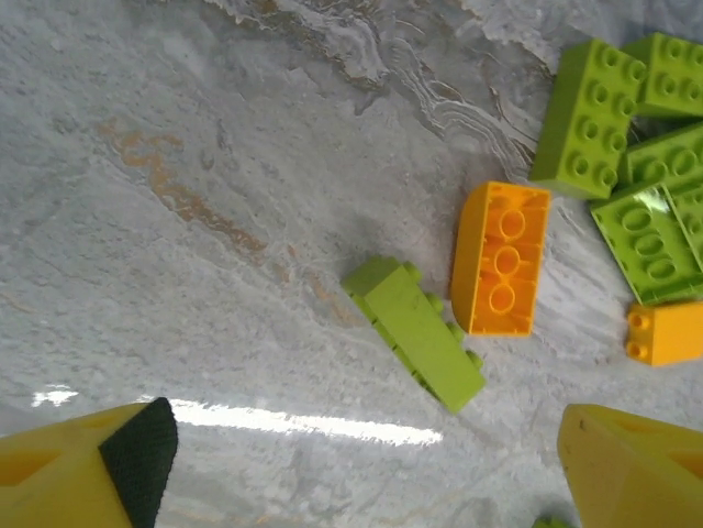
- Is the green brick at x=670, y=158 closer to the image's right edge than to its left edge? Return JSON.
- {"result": "yes"}
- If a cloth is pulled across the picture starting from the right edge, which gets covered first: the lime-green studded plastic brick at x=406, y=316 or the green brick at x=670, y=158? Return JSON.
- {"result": "the green brick"}
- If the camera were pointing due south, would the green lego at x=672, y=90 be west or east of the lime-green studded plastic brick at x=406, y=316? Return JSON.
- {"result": "west"}
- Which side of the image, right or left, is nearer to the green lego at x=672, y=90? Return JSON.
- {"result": "right"}
